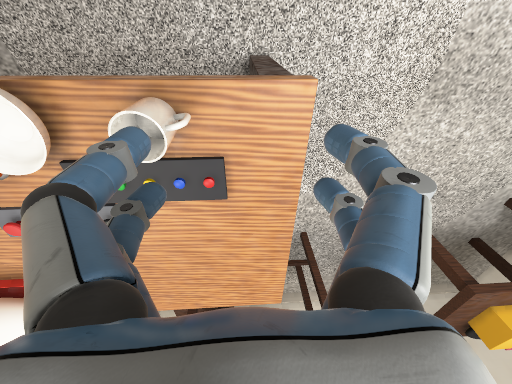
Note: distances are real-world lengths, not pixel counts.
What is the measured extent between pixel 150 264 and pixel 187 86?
59.6cm

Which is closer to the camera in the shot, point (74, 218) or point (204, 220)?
point (74, 218)

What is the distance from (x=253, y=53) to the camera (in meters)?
1.006

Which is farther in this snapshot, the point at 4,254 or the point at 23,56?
the point at 23,56

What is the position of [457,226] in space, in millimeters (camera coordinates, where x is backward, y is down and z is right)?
(-1878, 307, 1791)

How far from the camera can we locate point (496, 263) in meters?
1.805

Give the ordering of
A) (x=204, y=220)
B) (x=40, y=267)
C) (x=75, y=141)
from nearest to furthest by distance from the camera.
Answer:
(x=40, y=267), (x=75, y=141), (x=204, y=220)

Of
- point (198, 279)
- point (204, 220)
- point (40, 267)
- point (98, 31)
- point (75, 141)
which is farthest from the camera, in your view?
point (98, 31)

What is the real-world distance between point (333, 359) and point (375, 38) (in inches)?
53.05

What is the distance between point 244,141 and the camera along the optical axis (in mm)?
475

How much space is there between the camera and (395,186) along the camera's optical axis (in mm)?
71

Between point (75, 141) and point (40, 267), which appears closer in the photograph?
point (40, 267)

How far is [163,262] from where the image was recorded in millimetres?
719

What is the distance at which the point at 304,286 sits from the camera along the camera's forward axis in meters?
1.824

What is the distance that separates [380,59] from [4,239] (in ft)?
5.338

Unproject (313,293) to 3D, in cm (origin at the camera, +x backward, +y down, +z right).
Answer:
(-239.1, 114.8, 65.1)

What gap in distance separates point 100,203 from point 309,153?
135.1cm

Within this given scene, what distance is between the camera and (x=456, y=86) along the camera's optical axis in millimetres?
1156

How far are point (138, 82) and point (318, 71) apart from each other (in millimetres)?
954

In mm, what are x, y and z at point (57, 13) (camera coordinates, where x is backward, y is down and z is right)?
(-879, -742, -825)

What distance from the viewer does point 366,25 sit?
969 mm

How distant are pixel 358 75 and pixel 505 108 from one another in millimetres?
964

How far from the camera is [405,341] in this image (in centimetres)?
3.1
